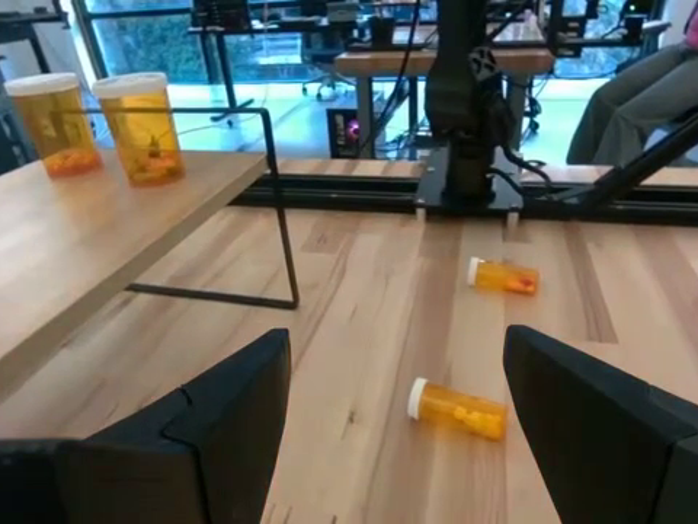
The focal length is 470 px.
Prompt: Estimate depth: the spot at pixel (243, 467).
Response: Approximately 75 mm

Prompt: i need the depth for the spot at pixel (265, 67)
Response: Approximately 4217 mm

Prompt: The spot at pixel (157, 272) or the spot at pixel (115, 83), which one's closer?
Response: The spot at pixel (115, 83)

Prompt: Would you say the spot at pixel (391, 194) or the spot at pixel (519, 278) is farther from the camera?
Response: The spot at pixel (391, 194)

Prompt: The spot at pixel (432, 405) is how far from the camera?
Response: Approximately 310 mm

